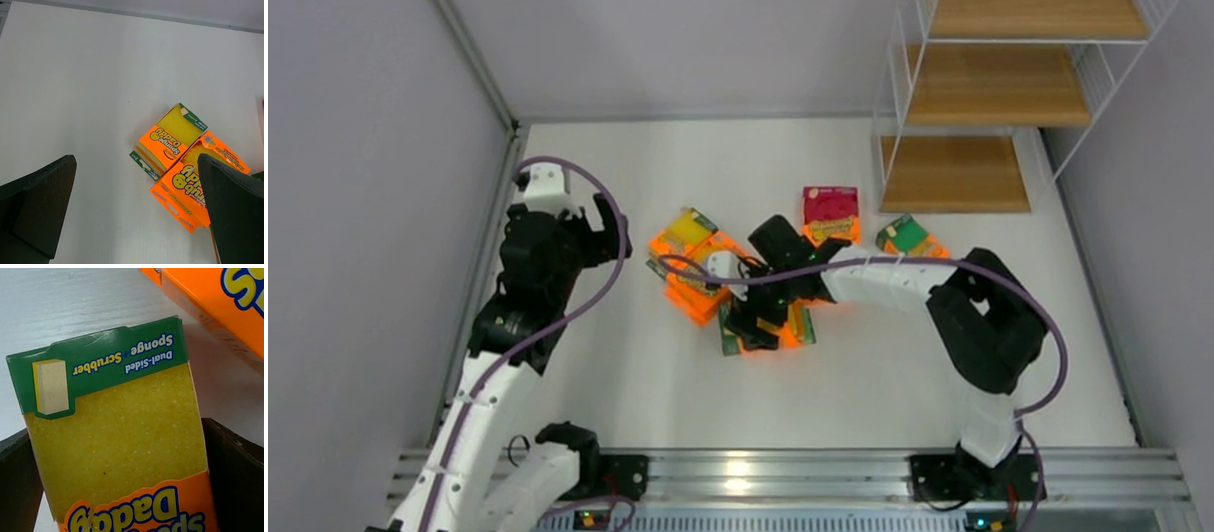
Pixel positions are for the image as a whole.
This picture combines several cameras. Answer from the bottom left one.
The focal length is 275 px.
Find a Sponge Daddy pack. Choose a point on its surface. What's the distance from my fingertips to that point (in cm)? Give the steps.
Where the fingertips would meet: pixel (125, 425), depth ~ 14.9 cm
Sponge Daddy pack: pixel (118, 448), depth ~ 10.8 cm
Ahead = object depth - fingertip depth = 10.8 - 14.9 = -4.1 cm
Right of the fingertips ~ -0.2 cm
Down from the fingertips ~ 0.4 cm
Total distance = sqrt(ahead**2 + right**2 + down**2) = sqrt((-4.1)**2 + (-0.2)**2 + 0.4**2) = 4.1 cm
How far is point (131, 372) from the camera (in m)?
0.10
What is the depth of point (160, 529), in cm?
11.2
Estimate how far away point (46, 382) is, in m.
0.10
